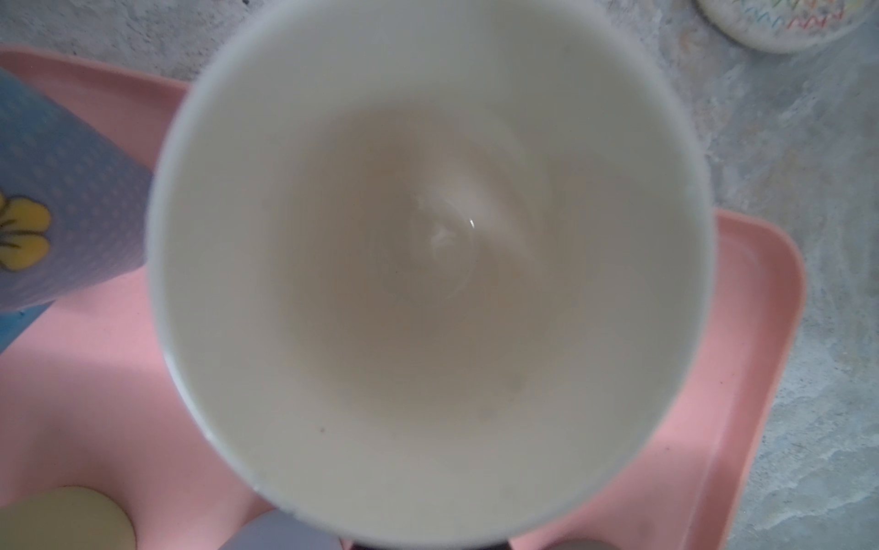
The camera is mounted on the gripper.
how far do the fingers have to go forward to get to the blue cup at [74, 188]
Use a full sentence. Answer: The forward distance from the fingertips along the approach axis to the blue cup at [74, 188] is 4.0 cm.
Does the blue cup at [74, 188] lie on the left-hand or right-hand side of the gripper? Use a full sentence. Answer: Relative to the end effector, the blue cup at [74, 188] falls on the left.
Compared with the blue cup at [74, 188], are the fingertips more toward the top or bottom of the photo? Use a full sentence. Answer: The fingertips are closer to the bottom edge than the blue cup at [74, 188].
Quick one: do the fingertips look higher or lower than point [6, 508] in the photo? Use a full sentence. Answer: In the photo, the fingertips appear higher than point [6, 508].
